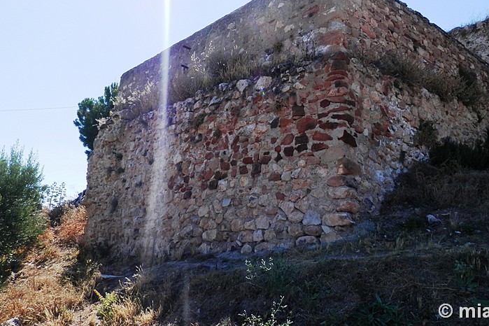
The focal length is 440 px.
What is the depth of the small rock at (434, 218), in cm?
510.9
